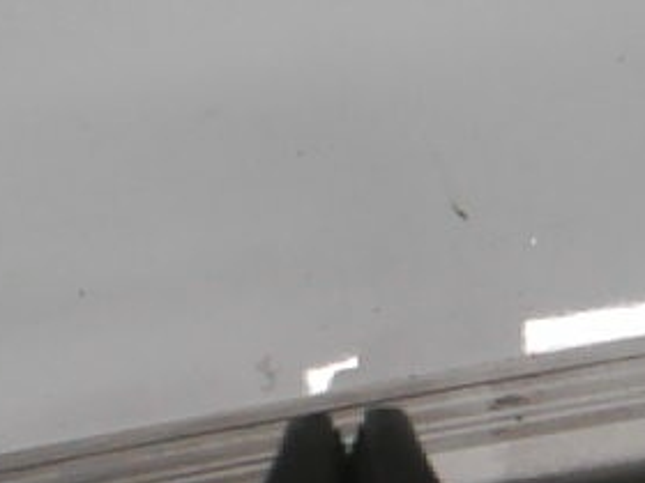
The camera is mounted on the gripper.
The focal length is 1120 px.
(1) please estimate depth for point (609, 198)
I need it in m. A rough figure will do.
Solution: About 0.18 m from the camera.
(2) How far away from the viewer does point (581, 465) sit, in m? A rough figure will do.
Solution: Its depth is about 0.17 m.
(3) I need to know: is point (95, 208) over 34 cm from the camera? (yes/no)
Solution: no
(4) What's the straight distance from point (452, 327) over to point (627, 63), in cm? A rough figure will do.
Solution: The distance is about 5 cm.
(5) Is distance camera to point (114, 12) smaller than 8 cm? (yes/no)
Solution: no
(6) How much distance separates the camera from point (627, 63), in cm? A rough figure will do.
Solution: Depth: 18 cm.
